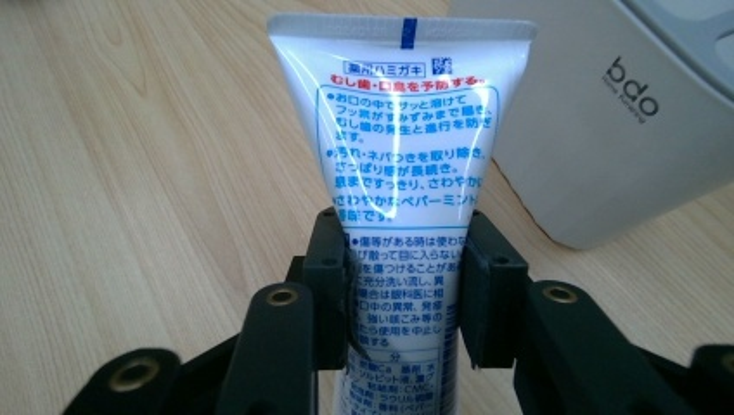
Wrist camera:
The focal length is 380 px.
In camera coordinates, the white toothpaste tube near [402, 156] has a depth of 76 millimeters.
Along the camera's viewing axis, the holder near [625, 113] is 117 millimeters out.
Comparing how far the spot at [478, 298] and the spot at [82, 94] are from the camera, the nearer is the spot at [478, 298].
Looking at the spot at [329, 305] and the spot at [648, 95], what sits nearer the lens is the spot at [329, 305].
